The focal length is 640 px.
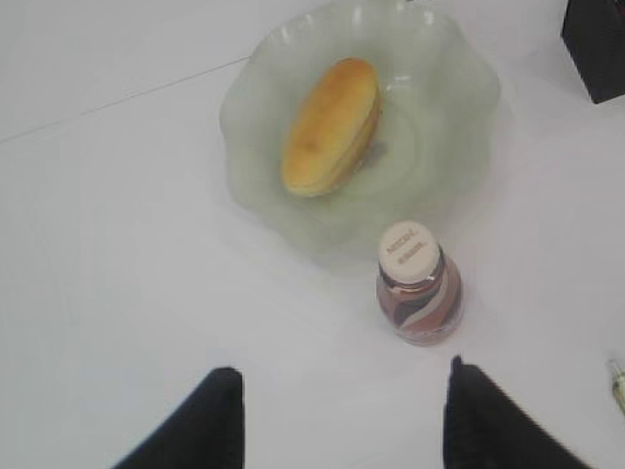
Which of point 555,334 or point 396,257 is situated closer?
point 396,257

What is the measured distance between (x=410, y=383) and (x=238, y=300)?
0.155 metres

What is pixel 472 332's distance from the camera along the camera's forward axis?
477mm

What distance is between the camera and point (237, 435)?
0.113 metres

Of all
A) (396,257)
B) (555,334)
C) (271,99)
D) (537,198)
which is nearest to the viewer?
(396,257)

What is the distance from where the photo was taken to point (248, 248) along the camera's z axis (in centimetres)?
54.0

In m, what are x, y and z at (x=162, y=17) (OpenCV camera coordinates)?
(-0.146, -0.211, 0.636)

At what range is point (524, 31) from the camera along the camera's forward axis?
543 millimetres

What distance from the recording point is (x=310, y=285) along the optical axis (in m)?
0.517

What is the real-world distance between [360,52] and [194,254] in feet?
0.723

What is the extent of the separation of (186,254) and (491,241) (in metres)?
0.253

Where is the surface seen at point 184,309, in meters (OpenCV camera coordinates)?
(-0.107, 0.062, 0.536)

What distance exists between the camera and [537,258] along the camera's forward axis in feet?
1.582

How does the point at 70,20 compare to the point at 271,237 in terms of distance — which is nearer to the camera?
the point at 271,237

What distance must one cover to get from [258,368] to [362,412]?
0.090 metres

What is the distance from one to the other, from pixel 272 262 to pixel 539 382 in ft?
0.739

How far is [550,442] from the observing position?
0.089m

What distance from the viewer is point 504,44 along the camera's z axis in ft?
1.783

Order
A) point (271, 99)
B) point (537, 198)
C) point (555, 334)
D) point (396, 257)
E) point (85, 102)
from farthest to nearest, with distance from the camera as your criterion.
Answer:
point (85, 102) > point (271, 99) > point (537, 198) > point (555, 334) > point (396, 257)

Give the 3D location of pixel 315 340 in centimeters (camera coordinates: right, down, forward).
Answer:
(0.3, 8.3, 50.2)

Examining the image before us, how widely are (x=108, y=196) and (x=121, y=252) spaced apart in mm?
57

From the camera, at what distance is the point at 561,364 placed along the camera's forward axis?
455mm

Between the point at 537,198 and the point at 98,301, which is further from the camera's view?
the point at 98,301
